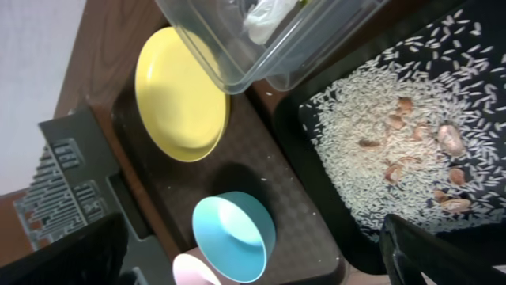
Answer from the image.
need to line the fingers up with the yellow plate near (181, 94), which way, left or right?
Left!

Up or down, in the image from the gripper's camera, to point the fingers at the white bowl near (194, 272)?
It has to go down to point at the white bowl near (194, 272).

How far to the side of the end effector does the white bowl near (194, 272) lie?
100 mm left or so.

If the hand keeps moving straight where it points, how far until the fingertips are level with the white bowl near (194, 272)?
237 mm from the fingertips.

Would a 400 mm advance of the TCP along its approach vector fall short of the yellow plate near (181, 94)?
no

